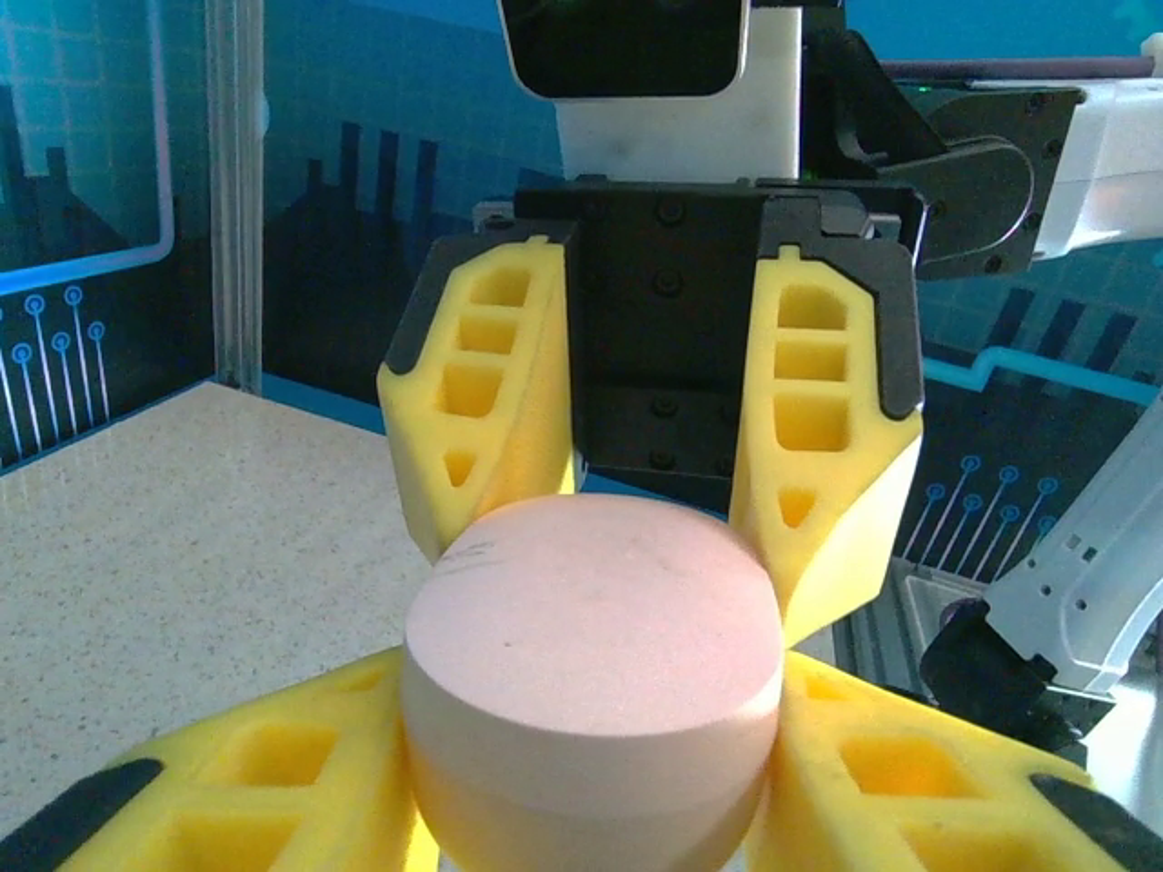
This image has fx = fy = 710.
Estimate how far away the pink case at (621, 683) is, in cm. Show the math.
Physical size: about 3.5 cm
Edge pixels: (402, 683), (782, 683)
Size in pixels = 782 - 402 = 380 px
Depth = focal length * physical size / size in pixels = 710 * 3.5 / 380 = 6.5 cm
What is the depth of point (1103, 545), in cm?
36.7
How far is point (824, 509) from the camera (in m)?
0.091
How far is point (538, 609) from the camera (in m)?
0.070
